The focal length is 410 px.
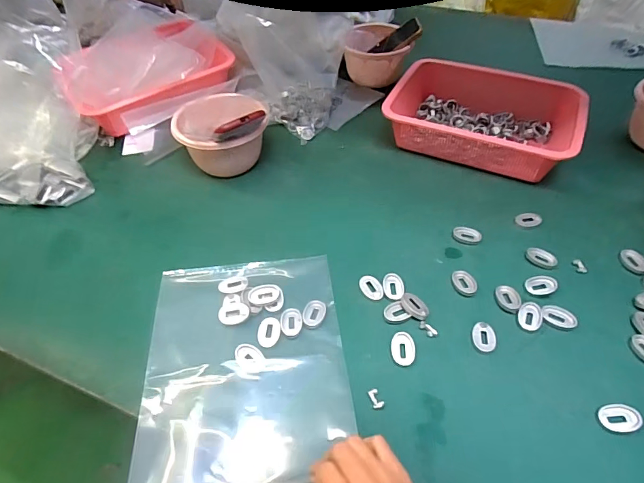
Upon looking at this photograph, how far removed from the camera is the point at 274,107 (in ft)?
2.612

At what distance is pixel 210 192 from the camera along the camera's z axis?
2.219 ft

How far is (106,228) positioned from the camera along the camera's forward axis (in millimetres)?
628

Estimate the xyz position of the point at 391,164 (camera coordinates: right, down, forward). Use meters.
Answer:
(0.121, -0.133, 0.717)

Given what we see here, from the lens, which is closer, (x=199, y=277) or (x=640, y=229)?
(x=199, y=277)

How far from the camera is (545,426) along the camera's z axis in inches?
16.42

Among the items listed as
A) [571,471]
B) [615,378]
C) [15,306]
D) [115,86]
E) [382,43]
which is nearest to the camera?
[571,471]

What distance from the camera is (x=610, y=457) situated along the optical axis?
0.398 meters

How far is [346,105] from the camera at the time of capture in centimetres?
84.3

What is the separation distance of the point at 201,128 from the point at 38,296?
31.8 centimetres

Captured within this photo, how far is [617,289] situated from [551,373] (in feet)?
0.566

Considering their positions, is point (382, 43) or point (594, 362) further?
point (382, 43)

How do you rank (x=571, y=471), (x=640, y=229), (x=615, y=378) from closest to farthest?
(x=571, y=471), (x=615, y=378), (x=640, y=229)

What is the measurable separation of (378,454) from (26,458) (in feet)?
3.660

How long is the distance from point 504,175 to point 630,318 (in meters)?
0.295

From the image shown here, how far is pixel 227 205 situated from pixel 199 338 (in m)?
0.247

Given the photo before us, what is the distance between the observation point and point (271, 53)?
66.3 centimetres

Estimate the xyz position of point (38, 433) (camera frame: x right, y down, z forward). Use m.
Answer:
(-0.726, 0.493, 1.060)

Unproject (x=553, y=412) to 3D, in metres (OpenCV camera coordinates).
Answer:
(0.238, 0.176, 0.426)

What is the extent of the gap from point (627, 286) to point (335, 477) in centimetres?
45.9

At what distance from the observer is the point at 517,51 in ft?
3.576

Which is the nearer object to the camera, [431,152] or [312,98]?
[431,152]

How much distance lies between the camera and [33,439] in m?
1.057
